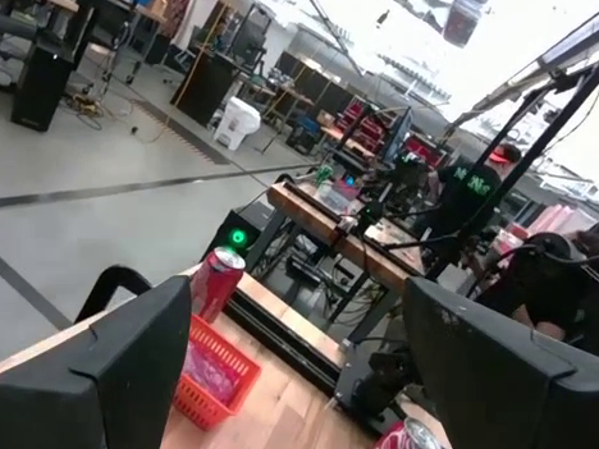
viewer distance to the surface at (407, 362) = 67cm
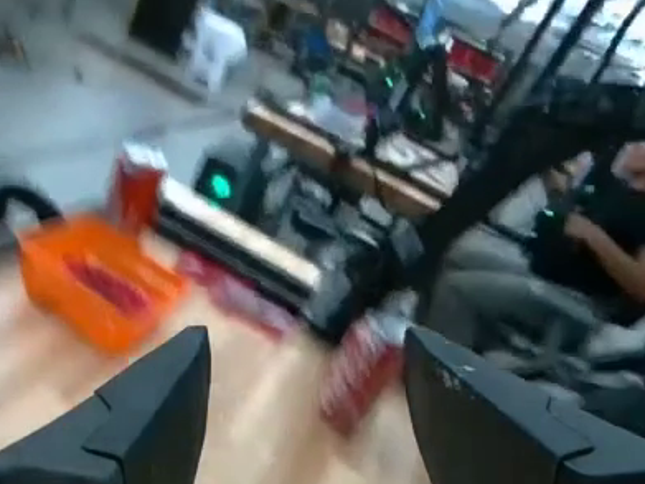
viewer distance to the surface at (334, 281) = 81cm
